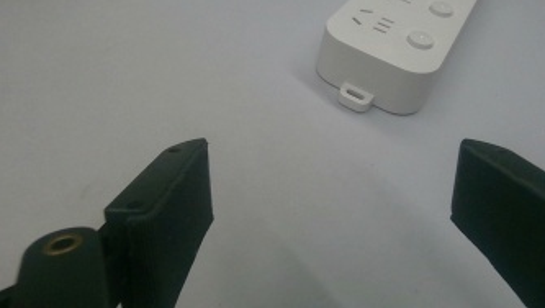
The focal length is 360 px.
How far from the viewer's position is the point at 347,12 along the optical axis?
20.1 centimetres

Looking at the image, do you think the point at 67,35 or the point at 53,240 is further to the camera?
the point at 67,35

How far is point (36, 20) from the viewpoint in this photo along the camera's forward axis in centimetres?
22.6

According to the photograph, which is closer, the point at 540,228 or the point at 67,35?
the point at 540,228

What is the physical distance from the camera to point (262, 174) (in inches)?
6.62

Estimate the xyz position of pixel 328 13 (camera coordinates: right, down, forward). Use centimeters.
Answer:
(4.1, -10.4, 25.7)

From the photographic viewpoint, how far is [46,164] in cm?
16.3

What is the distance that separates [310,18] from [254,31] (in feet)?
0.147

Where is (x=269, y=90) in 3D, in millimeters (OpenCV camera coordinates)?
(-2, -36, 203)

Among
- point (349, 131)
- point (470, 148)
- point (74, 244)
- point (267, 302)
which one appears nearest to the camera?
point (74, 244)

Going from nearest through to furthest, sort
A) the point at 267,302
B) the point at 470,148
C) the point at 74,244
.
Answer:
the point at 74,244 → the point at 470,148 → the point at 267,302

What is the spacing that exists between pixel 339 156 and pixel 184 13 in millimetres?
150

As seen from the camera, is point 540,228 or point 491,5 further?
point 491,5

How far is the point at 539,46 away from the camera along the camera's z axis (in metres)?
0.253

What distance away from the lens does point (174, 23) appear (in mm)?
235

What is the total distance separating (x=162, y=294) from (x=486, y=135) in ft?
0.632

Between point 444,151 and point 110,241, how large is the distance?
6.69 inches

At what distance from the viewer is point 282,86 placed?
0.676 ft

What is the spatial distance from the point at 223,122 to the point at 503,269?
139mm

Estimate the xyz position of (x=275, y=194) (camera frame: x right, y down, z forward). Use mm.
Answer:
(2, 18, 162)

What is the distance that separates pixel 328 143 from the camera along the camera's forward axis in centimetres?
18.2

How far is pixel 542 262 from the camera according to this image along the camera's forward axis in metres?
0.068

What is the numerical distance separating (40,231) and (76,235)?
9.8cm
